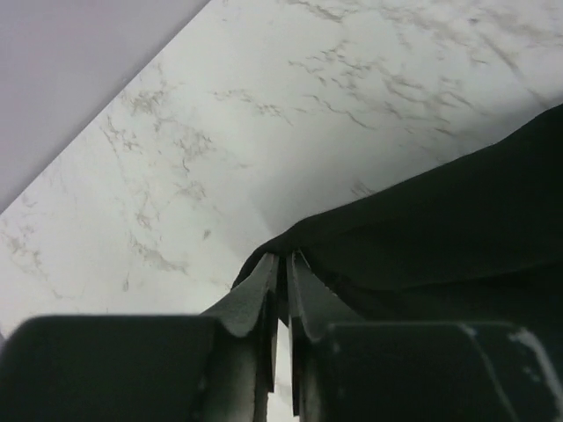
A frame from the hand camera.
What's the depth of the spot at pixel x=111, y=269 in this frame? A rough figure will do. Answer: About 367 millimetres.
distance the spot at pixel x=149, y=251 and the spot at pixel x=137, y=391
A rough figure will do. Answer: About 351 millimetres.
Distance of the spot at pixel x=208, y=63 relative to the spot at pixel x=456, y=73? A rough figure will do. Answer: Roughly 221 millimetres.
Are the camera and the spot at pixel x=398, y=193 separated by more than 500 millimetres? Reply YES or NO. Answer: NO
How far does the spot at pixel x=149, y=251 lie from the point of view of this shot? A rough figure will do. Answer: Roughly 355 millimetres.
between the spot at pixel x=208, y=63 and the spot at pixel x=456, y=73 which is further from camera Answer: Probably the spot at pixel x=208, y=63.
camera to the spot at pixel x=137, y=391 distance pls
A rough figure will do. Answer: It's about 30 millimetres away.
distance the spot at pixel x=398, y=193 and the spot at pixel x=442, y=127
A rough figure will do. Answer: The distance is about 66 millimetres.
